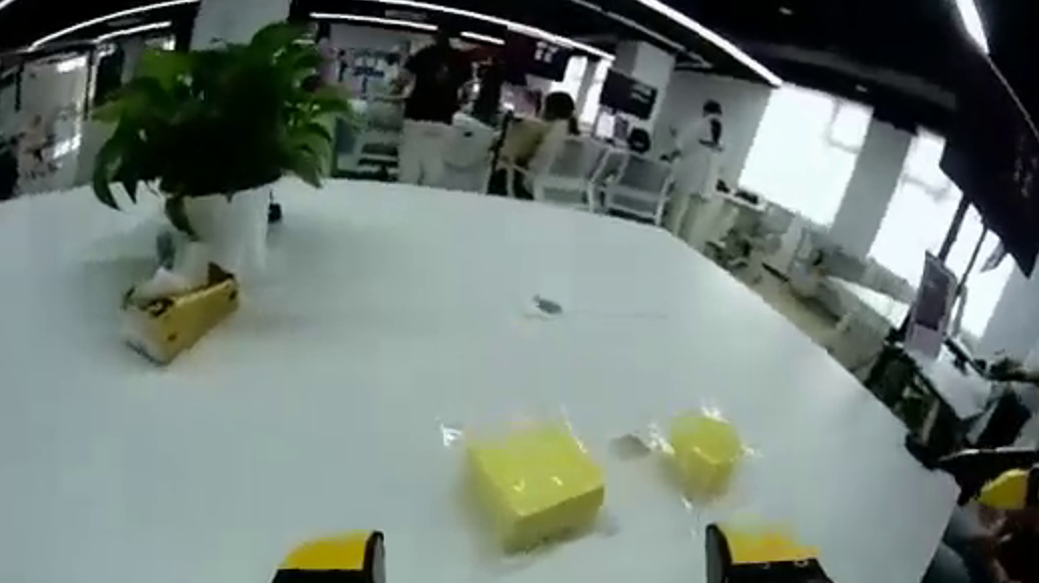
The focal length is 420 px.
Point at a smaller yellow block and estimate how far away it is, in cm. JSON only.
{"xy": [704, 450], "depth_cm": 38.0}
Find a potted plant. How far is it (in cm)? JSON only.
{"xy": [220, 128], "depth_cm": 30.2}
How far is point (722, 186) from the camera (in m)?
4.477
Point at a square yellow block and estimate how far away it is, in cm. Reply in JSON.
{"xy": [534, 480], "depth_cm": 29.3}
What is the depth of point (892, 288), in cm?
351.4
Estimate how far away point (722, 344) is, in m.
0.702
